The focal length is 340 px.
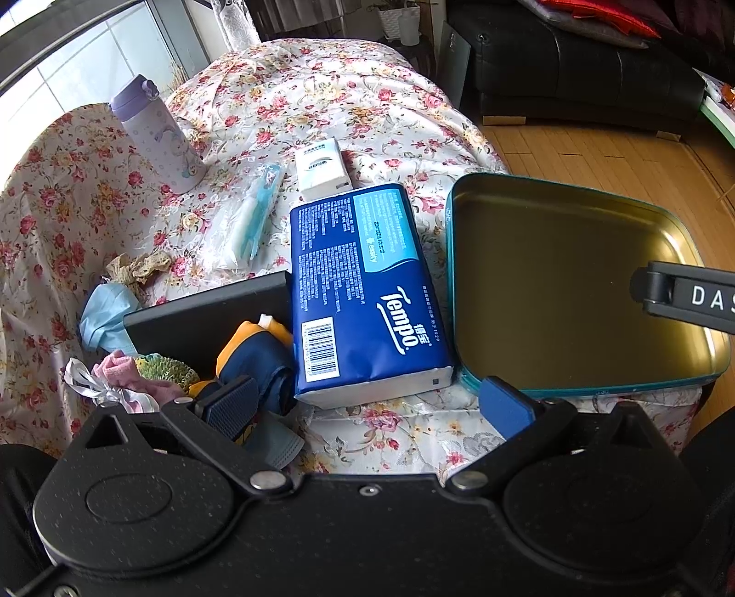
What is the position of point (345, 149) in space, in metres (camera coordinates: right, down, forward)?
(-0.030, -0.180, 0.384)

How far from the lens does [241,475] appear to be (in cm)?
6.0

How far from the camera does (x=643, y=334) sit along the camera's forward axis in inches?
9.37

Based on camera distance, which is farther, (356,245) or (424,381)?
(356,245)

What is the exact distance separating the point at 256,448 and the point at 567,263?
0.977 ft

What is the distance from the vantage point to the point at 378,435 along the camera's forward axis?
0.753 ft

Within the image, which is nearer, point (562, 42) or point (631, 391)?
point (631, 391)

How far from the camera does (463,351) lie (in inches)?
9.74

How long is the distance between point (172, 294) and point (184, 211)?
0.134 metres

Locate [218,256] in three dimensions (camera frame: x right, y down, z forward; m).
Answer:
(-0.153, -0.044, 0.321)

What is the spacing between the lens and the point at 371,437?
229mm

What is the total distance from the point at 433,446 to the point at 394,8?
1147 millimetres

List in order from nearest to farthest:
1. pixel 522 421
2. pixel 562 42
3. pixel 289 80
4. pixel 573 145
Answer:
pixel 522 421 → pixel 289 80 → pixel 562 42 → pixel 573 145

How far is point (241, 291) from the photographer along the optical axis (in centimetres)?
23.2

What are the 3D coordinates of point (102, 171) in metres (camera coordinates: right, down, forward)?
(-0.379, -0.182, 0.350)

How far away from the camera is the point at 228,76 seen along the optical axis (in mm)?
516

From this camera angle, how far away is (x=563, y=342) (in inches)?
9.58

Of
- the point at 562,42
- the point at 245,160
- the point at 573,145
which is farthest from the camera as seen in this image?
the point at 573,145

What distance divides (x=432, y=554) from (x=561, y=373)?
23.5 cm

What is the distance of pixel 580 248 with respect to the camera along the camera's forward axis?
282mm

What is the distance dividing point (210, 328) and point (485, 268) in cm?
22.8

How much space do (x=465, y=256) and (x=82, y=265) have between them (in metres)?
0.430

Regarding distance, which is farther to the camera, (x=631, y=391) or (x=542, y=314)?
(x=542, y=314)
